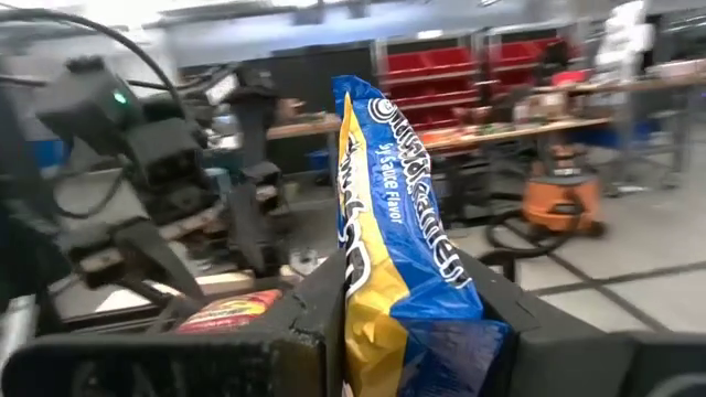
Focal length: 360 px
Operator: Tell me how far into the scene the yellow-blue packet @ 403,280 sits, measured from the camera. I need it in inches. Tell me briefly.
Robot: Measured from the camera, the yellow-blue packet @ 403,280 is 2.7 inches away.
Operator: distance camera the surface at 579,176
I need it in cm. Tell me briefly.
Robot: From the lens, the surface at 579,176 is about 236.8 centimetres away.
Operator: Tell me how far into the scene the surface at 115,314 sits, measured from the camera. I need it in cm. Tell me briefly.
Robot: The surface at 115,314 is at a depth of 63.0 centimetres.
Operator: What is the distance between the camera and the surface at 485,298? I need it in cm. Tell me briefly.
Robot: The estimated depth of the surface at 485,298 from the camera is 7.1 centimetres.
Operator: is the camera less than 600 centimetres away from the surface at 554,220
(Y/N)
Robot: Y
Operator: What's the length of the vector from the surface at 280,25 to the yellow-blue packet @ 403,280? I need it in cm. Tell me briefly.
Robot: A string stretched from the surface at 280,25 to the yellow-blue packet @ 403,280 would measure 502.3 centimetres.
